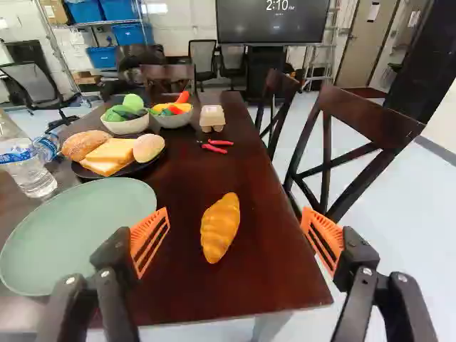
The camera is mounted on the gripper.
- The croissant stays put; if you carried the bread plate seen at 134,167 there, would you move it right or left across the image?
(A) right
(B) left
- (A) right
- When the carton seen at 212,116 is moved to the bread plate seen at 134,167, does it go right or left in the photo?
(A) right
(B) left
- (B) left
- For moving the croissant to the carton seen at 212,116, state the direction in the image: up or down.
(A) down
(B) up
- (B) up
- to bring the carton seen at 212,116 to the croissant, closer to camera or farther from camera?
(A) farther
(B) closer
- (B) closer
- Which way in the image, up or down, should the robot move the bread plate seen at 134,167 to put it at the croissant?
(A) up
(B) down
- (B) down
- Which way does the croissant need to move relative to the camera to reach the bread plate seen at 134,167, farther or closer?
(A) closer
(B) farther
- (B) farther
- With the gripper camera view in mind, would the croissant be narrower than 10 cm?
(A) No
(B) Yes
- (B) Yes
